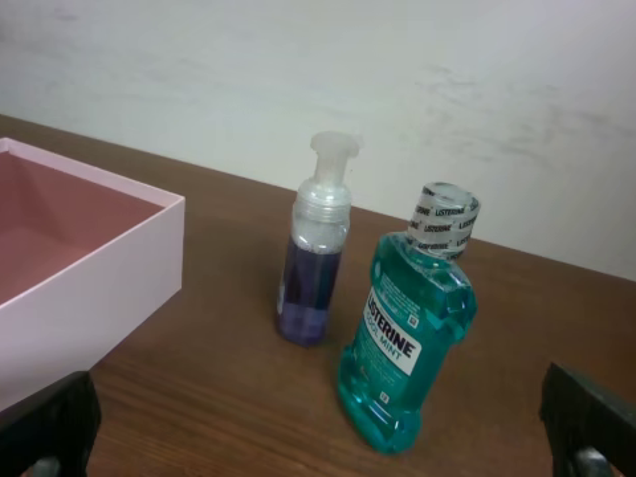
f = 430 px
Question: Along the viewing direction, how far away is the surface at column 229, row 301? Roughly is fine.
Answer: 39 cm

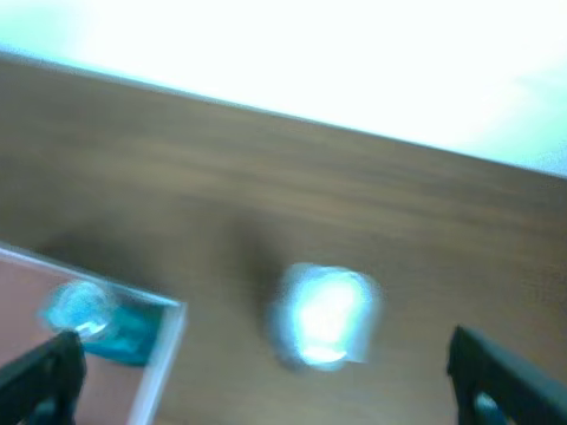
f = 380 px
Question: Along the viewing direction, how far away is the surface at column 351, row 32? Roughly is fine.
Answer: 41 cm

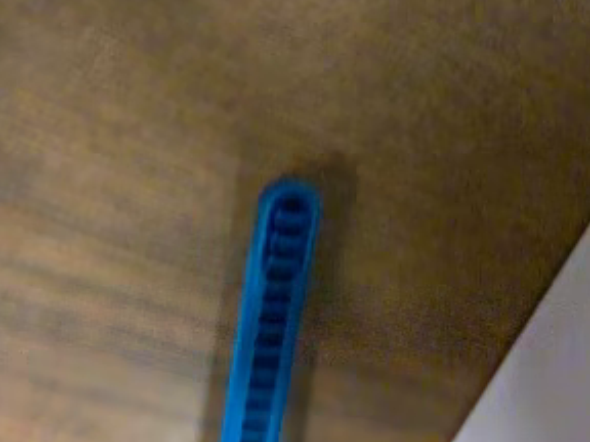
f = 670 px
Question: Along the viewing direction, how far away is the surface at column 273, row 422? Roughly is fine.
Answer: 14 cm

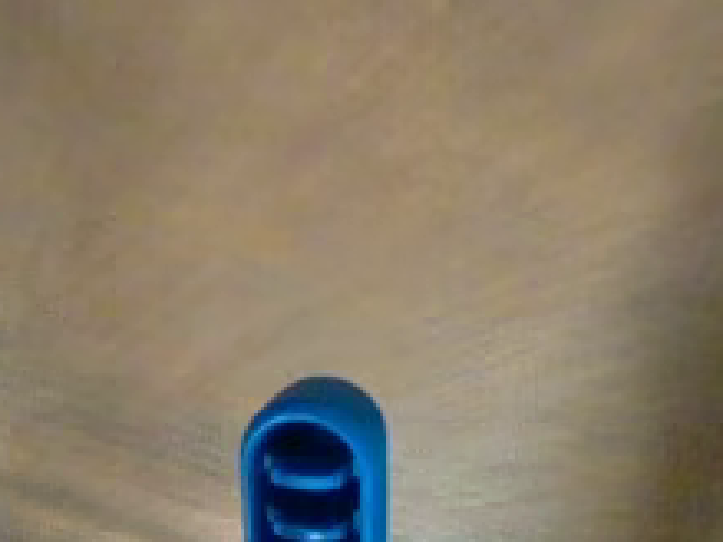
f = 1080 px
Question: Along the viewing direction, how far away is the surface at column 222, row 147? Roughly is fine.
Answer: 16 cm

